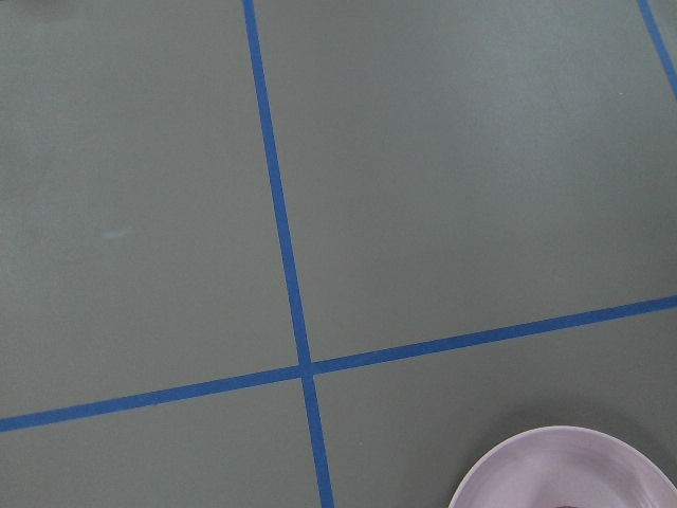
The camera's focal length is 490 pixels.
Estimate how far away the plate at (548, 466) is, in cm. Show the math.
Actual size ≈ 14.1 cm
Edges: (473, 467), (657, 467)
Size in the image = 657 − 473 = 184 px
Distance from the camera = focal length × actual size ÷ size in the image = 490 × 14.1 ÷ 184 = 37.5 cm
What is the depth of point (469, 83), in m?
0.473
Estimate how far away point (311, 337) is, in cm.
41.2
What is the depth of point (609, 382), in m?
0.411
